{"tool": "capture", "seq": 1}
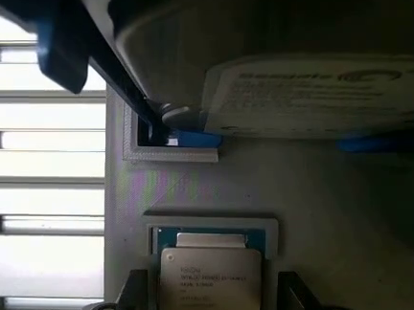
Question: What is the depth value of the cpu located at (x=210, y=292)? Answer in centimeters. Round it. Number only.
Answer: 15

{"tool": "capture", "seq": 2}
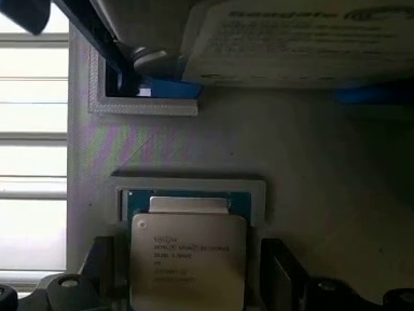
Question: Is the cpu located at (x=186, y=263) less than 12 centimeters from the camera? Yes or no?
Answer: no

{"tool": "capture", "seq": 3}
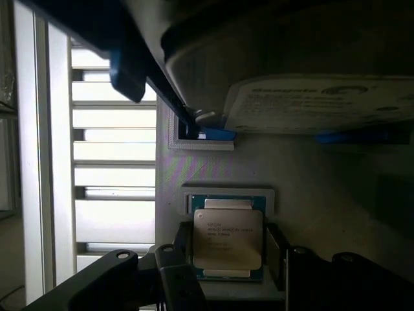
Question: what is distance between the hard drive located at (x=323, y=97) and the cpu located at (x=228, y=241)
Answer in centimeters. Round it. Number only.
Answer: 11

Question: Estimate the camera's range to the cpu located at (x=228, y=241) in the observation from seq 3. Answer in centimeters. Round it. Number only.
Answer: 15

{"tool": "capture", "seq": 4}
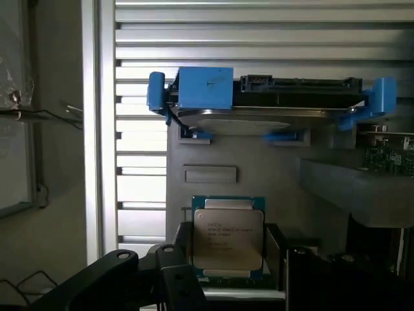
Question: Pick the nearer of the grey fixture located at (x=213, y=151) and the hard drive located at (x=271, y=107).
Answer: hard drive

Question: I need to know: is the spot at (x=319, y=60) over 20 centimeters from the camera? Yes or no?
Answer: yes

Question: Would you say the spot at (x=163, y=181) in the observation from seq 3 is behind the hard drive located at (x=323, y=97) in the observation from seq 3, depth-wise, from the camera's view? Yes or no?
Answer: yes

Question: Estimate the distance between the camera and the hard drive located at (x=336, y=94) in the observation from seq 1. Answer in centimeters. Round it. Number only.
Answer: 7

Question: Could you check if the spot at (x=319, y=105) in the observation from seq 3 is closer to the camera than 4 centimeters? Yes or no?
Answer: no

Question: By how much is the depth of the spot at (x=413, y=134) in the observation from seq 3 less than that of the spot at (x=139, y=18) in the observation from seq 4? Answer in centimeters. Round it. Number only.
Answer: 15

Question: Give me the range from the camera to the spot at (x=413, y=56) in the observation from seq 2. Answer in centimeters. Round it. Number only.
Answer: 8

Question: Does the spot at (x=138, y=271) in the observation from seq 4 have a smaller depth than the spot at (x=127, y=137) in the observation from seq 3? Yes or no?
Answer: yes

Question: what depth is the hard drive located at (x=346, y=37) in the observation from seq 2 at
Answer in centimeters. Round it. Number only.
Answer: 6

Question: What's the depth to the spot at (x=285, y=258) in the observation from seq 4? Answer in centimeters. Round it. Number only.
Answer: 11

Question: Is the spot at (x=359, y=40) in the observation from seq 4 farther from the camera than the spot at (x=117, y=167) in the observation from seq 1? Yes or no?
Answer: yes

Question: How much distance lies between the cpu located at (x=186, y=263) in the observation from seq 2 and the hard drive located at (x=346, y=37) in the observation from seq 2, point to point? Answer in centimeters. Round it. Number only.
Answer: 11

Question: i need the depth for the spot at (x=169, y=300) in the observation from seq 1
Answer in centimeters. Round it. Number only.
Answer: 15

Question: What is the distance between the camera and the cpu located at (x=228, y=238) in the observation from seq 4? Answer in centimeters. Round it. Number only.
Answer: 14

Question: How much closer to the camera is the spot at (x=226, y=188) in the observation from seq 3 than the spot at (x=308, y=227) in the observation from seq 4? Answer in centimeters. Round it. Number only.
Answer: 12

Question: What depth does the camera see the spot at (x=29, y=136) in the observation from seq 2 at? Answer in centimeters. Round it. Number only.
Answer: 17

